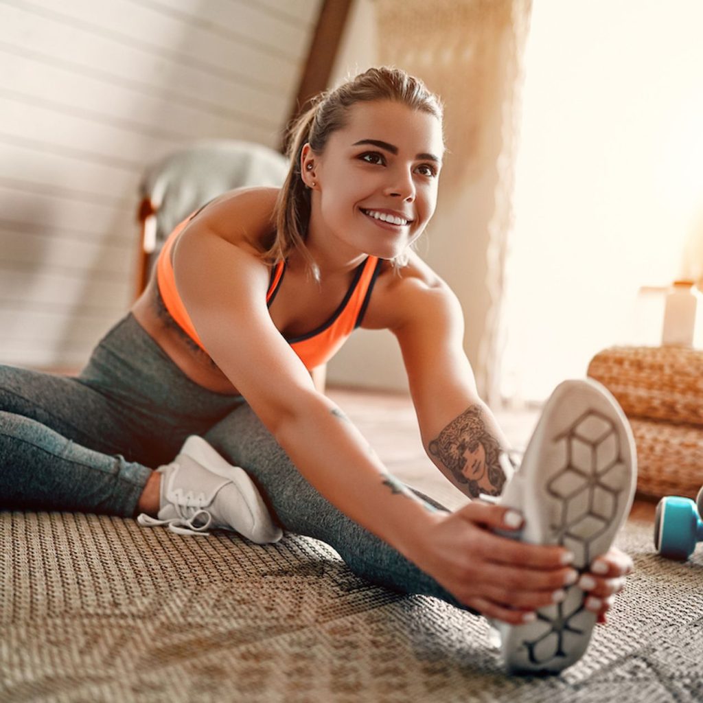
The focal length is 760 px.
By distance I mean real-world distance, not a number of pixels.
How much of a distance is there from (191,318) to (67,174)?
7.05 feet

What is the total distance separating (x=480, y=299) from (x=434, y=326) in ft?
6.91

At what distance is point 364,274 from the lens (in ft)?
3.94

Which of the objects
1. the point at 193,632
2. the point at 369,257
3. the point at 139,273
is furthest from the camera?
the point at 139,273

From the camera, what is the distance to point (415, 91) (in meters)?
1.06

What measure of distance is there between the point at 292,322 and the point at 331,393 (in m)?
2.10

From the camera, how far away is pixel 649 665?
76 cm

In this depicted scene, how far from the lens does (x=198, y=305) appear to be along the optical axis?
1.01 metres

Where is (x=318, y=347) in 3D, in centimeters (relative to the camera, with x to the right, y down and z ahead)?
(-5, -1, 128)

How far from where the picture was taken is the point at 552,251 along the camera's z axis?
9.82 feet

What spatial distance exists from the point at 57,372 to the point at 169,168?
95cm

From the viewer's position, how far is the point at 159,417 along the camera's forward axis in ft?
4.33

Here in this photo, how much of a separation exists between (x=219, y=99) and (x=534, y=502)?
2861mm

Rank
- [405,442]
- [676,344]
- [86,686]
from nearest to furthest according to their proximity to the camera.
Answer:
[86,686]
[676,344]
[405,442]

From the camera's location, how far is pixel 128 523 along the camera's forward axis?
3.74 feet

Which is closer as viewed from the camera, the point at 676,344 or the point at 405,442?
the point at 676,344

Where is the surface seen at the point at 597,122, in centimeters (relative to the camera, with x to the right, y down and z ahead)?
(92, -86, 287)

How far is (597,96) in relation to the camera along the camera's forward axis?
2859 mm

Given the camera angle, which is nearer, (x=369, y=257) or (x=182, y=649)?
(x=182, y=649)

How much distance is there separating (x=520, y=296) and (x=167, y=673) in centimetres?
260

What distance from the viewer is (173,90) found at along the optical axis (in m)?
3.00

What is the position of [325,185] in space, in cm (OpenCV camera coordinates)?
(-4, -24, 109)

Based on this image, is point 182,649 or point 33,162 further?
point 33,162
